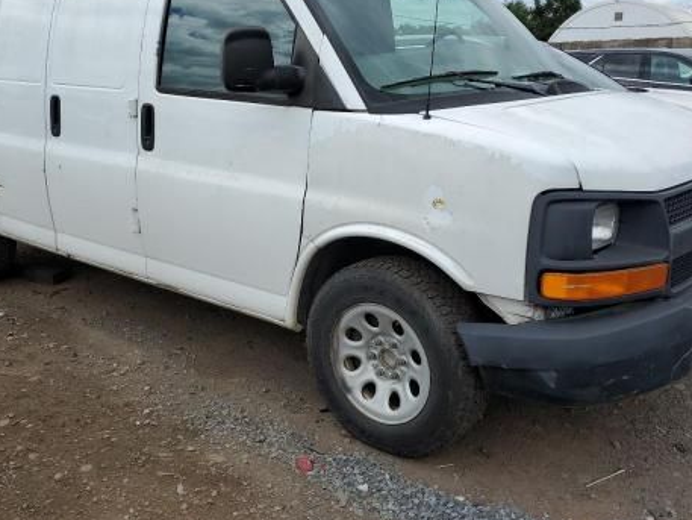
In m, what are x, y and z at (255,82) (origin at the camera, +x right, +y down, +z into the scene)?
(-0.37, -0.72, 3.27)

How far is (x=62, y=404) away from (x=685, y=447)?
292cm

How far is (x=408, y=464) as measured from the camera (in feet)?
11.4

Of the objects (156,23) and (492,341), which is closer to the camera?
(492,341)

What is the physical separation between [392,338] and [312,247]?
1.69 feet

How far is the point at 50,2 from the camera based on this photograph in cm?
456

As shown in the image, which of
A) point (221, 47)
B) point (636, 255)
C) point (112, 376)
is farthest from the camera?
point (112, 376)

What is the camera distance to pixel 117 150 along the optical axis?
4198 mm

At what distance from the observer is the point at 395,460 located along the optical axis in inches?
138

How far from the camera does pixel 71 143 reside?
4.46 metres

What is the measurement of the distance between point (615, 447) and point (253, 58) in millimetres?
2310

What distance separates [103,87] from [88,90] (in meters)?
0.12

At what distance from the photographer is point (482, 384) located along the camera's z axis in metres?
3.21

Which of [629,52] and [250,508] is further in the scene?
[629,52]

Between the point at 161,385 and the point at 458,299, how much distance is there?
1.82m

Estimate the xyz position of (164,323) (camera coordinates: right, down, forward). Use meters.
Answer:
(-1.13, 0.40, 5.03)

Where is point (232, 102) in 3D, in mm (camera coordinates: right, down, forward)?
(-520, -720, 3664)

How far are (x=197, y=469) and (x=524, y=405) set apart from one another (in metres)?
1.63

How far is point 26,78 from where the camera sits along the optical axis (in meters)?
4.68

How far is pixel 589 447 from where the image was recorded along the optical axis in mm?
3691

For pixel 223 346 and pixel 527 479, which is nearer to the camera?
pixel 527 479

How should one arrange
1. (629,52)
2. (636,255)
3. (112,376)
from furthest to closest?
(629,52) → (112,376) → (636,255)

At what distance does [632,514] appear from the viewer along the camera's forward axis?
3.22 metres
